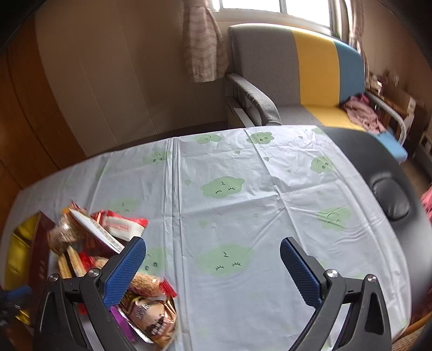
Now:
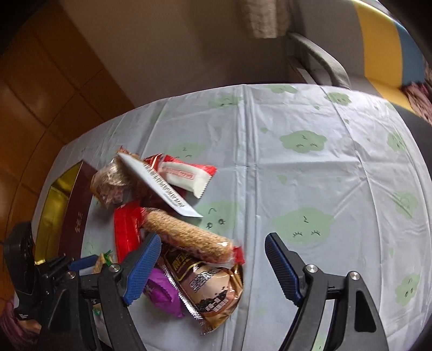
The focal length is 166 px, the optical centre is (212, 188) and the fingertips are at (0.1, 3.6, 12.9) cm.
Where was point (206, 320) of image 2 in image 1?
[156, 343]
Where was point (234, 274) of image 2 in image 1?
[167, 303]
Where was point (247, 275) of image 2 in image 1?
[181, 304]
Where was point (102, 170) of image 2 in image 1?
[57, 229]
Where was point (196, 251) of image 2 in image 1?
[134, 288]
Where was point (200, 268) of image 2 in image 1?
[140, 301]
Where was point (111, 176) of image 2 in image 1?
[65, 234]
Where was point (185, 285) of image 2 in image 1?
[132, 316]
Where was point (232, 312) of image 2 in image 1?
[175, 335]
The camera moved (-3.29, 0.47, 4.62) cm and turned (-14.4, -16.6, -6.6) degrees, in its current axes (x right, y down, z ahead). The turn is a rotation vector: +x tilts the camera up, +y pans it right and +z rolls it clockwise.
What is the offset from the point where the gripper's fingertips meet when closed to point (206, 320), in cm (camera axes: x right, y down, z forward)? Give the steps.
Match in image 1: (156, 343)
Lens distortion: too large to triangulate
Estimated depth ≈ 11.7 cm
Right of the camera ≈ -0.5 cm
Down from the camera ≈ 12.2 cm
From the fingertips = (right, down, depth) - fingertips = (-0.5, 12.2, 11.7) - (0.1, 3.6, 12.9) = (-0.6, 8.6, -1.2) cm
Is that point where the fingertips would close? no
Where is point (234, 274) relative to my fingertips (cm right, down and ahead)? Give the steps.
Match in image 1: (167, 303)
Lens distortion: too large to triangulate
Estimated depth ≈ 13.3 cm
Right of the camera ≈ 2.0 cm
Down from the camera ≈ 7.6 cm
From the fingertips = (right, down, depth) - fingertips = (2.0, 7.6, 13.3) - (0.1, 3.6, 12.9) = (1.9, 4.0, 0.4) cm
Is that point where the fingertips would close? no
